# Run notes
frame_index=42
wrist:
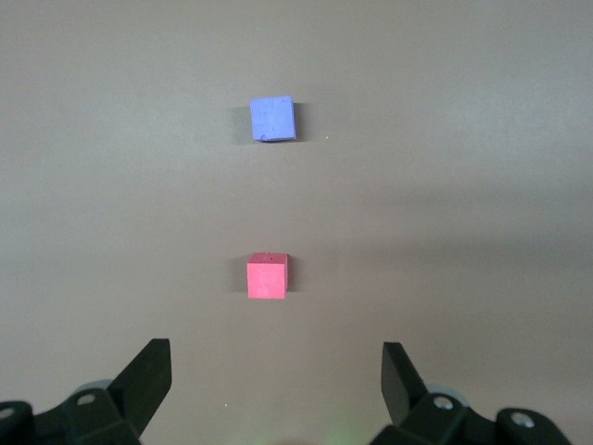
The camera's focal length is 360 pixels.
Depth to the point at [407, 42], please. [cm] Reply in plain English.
It's 55.0 centimeters away.

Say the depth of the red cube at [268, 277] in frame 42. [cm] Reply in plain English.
About 57.3 centimeters.

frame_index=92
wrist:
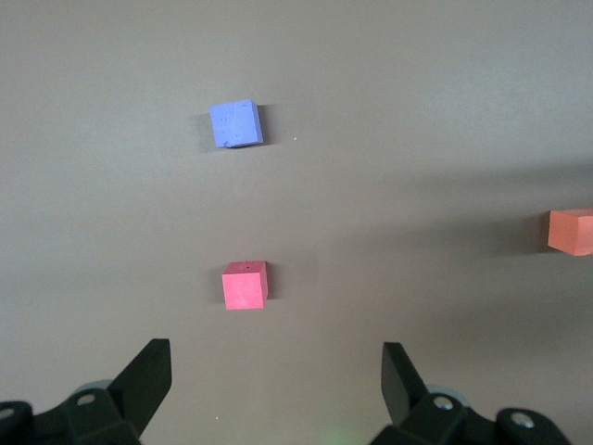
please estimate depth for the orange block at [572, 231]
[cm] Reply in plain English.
Close to 53.1 centimeters.

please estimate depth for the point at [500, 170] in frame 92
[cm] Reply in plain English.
Somewhere near 56.3 centimeters.

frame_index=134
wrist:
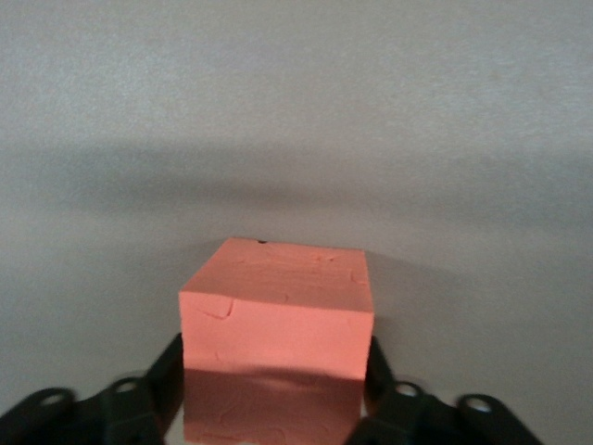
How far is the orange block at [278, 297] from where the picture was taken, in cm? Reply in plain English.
Looks like 11.2 centimeters.

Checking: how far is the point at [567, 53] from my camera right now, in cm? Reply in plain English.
Maybe 13.0 centimeters.

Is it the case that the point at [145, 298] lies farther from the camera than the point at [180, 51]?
yes

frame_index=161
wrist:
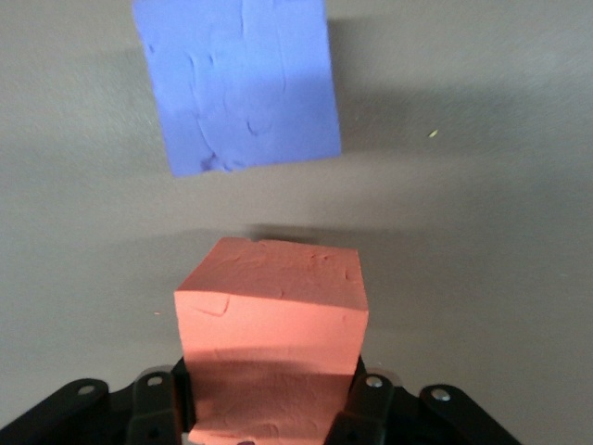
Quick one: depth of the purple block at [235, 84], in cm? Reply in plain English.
The depth is 11.9 centimeters.

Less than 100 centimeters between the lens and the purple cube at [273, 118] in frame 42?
yes

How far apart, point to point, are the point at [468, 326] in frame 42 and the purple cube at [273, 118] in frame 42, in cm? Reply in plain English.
Estimated: 49.0 centimeters.

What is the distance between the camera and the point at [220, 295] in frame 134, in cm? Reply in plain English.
I'd estimate 11.0 centimeters.

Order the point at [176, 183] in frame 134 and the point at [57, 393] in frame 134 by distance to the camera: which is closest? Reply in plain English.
The point at [57, 393] in frame 134 is closest.

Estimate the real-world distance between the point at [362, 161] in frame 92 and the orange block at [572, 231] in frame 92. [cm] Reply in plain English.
Best guess: 32.8 centimeters.

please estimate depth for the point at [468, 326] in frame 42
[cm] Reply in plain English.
Its depth is about 63.6 centimeters.

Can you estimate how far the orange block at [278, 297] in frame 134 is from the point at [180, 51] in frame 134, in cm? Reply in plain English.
~10.7 centimeters

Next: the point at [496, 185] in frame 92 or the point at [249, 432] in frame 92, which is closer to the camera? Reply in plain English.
The point at [496, 185] in frame 92, it seems.

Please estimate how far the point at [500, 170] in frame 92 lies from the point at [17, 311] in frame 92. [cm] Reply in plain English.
86.3 centimeters

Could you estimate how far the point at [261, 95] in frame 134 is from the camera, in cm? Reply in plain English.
It's roughly 14.6 centimeters from the lens.

